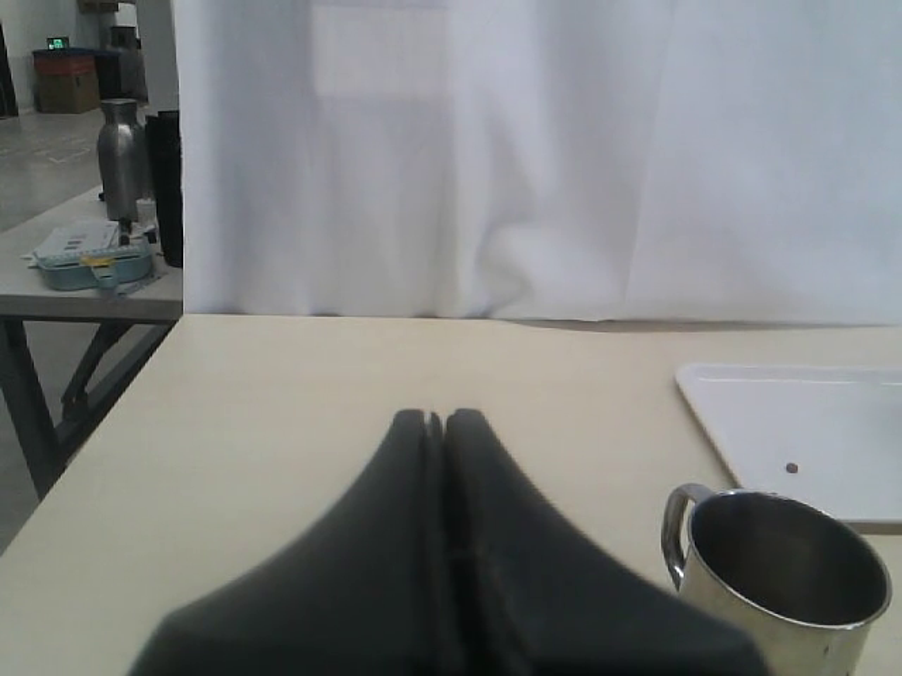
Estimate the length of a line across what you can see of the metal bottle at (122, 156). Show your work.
Physical size ≈ 18.1 cm
Endpoints: (115, 98), (130, 219)
Size in pixels = sqrt((130 - 115)^2 + (219 - 98)^2) = 122 px
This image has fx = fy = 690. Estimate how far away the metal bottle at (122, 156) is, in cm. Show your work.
Depth = focal length * physical size / size in pixels = 690 * 18.1 / 122 = 102.4 cm
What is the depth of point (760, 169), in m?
0.657
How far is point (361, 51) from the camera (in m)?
0.613
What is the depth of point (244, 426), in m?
0.545
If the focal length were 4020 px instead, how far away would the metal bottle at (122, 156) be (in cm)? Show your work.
Depth = focal length * physical size / size in pixels = 4020 * 18.1 / 122 = 596.4 cm
